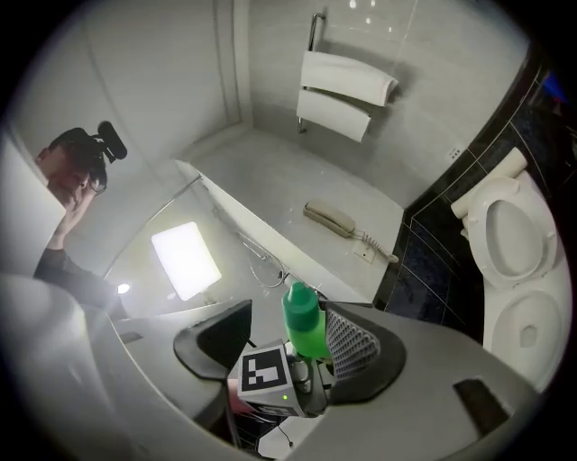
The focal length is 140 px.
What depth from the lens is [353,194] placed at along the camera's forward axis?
659 millimetres

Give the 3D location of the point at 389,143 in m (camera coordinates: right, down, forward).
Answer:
(0.453, -0.408, 0.485)

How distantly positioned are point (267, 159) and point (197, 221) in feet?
2.883

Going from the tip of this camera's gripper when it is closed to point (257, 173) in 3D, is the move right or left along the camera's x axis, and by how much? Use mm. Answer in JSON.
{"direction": "left", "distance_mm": 172}

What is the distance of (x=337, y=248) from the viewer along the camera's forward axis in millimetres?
519

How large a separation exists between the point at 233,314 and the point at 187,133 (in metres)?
1.060

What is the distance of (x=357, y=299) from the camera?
1.606 ft

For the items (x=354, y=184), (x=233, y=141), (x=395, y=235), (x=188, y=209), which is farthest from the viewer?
(x=188, y=209)

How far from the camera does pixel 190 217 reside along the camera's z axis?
3.421 ft

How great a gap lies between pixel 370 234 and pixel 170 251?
103.9 cm

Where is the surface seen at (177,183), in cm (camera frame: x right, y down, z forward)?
(-80.9, -34.2, 76.8)

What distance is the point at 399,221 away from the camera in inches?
23.90

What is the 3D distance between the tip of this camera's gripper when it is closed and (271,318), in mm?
987

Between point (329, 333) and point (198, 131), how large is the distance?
113.8cm

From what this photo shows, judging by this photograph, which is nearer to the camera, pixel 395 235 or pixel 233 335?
pixel 233 335

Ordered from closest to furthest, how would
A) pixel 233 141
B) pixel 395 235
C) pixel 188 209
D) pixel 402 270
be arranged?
pixel 402 270 < pixel 395 235 < pixel 233 141 < pixel 188 209

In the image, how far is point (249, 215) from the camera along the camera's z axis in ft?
2.028

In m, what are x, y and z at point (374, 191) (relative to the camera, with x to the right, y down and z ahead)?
(0.472, -0.227, 0.685)

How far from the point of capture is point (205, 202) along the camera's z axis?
3.404 feet

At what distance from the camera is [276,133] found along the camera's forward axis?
0.862 m

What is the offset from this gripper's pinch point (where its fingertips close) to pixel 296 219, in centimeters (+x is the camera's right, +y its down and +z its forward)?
(2.7, -10.3, 45.9)

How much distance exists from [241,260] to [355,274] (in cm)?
81.7

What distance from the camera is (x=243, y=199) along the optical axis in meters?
0.596

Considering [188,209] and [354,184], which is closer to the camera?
[354,184]

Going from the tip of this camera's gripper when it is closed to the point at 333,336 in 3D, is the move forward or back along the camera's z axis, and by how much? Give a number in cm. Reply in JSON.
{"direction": "back", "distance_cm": 2.0}

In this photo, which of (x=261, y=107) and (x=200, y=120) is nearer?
(x=200, y=120)

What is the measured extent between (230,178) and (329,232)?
1.845 feet
